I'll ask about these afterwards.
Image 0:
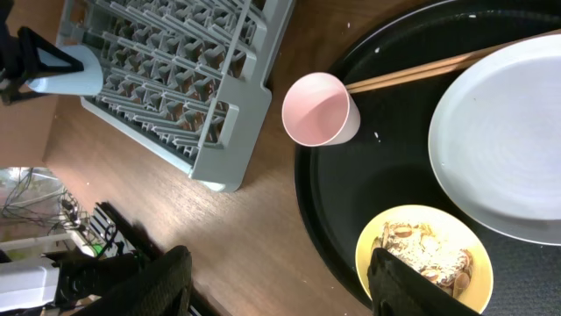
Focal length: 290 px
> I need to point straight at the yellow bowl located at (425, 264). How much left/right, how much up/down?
Approximately 0.154 m right and 0.155 m down.
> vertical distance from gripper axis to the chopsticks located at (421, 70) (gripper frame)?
Offset is 0.027 m up.
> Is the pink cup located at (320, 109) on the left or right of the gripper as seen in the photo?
right
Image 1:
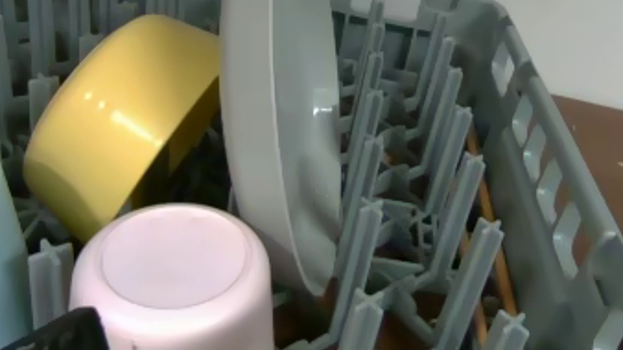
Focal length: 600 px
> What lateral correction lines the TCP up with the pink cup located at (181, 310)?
It's 0.063 m left.
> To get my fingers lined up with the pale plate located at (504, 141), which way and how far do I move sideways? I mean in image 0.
For the pale plate located at (504, 141): 0.222 m right.
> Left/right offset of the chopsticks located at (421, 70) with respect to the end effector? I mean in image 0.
0.161 m right, approximately.
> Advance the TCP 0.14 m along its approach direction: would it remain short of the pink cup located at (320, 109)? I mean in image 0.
yes
